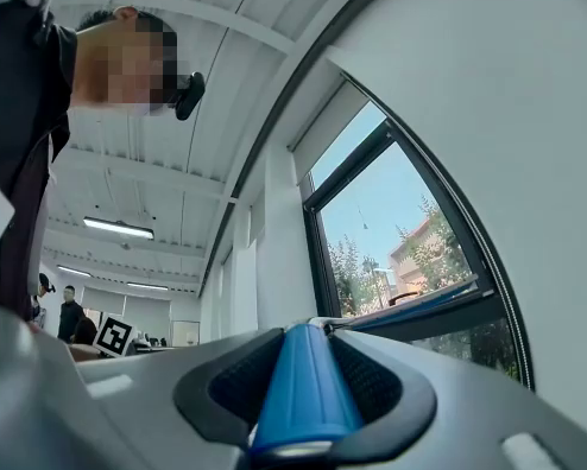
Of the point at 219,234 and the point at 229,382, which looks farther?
the point at 219,234

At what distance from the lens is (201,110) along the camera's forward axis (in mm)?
1425

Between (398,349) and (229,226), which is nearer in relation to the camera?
(398,349)

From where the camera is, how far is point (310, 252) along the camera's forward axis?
3.375ft

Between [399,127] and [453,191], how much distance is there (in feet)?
1.266

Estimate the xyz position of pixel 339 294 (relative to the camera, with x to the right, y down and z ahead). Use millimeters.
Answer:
(263, 350, 985)

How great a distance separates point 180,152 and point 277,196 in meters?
1.495

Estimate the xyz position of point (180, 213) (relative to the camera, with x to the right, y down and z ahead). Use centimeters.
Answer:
(-176.7, -34.8, 257.1)

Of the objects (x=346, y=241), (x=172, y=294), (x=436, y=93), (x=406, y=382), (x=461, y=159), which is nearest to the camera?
(x=406, y=382)

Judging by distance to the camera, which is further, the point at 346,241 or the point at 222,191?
the point at 222,191

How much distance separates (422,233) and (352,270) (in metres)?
0.428

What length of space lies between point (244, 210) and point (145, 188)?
147.3 cm

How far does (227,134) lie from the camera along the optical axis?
1.684 m

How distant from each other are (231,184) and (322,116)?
1258 millimetres

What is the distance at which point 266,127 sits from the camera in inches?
59.32

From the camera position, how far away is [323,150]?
3.454 feet

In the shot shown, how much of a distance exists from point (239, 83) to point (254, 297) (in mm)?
1931

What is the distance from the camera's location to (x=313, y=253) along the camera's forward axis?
1.022 meters

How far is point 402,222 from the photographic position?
740 mm

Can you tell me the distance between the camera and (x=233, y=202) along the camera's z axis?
2.197 meters

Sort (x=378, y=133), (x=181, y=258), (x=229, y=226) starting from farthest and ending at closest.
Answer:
1. (x=181, y=258)
2. (x=229, y=226)
3. (x=378, y=133)

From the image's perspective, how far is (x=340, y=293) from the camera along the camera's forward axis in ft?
3.226

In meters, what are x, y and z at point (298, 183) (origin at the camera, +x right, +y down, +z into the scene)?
(0.036, -0.373, 1.266)
